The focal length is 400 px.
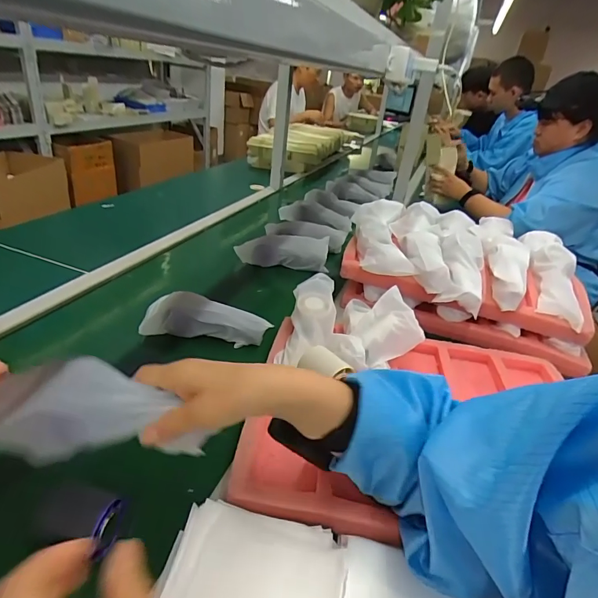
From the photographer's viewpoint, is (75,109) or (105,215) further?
(75,109)

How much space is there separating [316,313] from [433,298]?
0.686 ft

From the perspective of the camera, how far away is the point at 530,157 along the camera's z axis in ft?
4.490

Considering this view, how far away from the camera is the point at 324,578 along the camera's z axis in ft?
1.044

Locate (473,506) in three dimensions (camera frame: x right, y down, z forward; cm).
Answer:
(11.0, 13.1, 25.5)

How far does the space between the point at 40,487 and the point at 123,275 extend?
1.481ft

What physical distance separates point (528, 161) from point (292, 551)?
144.6 cm

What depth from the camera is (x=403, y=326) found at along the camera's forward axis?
1.802 feet

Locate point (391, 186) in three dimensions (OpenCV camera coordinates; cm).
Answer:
(33.7, -40.8, 147.2)

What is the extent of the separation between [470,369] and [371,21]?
497mm

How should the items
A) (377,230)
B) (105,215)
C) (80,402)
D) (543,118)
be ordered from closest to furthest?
1. (80,402)
2. (377,230)
3. (105,215)
4. (543,118)

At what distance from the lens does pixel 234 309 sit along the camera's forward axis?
62.1 centimetres

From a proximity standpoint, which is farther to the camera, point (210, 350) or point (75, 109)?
point (75, 109)

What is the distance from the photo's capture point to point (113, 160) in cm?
229.9

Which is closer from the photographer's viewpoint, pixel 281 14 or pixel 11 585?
pixel 11 585

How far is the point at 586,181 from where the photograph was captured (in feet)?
3.792

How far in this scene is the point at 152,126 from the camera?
2520 mm

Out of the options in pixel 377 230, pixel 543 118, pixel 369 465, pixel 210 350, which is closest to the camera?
pixel 369 465

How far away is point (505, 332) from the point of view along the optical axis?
680 mm

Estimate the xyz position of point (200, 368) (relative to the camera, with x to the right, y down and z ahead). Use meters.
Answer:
(-0.081, 0.058, 0.333)

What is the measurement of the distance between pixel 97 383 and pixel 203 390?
0.082 metres

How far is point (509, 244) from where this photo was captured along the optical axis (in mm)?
732

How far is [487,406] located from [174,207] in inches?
41.66
